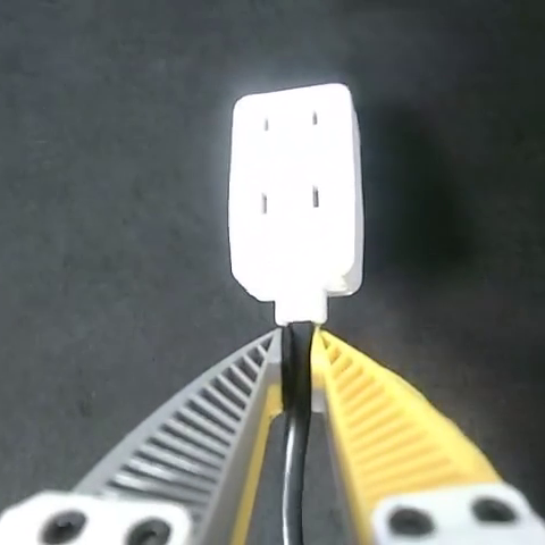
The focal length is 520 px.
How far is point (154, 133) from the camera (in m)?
0.164
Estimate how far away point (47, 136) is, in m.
0.172
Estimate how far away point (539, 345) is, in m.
0.148
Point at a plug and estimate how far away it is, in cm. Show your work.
Pixel: (295, 182)
Edges: (291, 90), (298, 320)
Size in the image = √((298 - 291)² + (320 - 90)²) = 230 px
Real size ≈ 5.4 cm
Distance = focal length × real size / size in the image = 520 × 5.4 / 230 = 12.2 cm
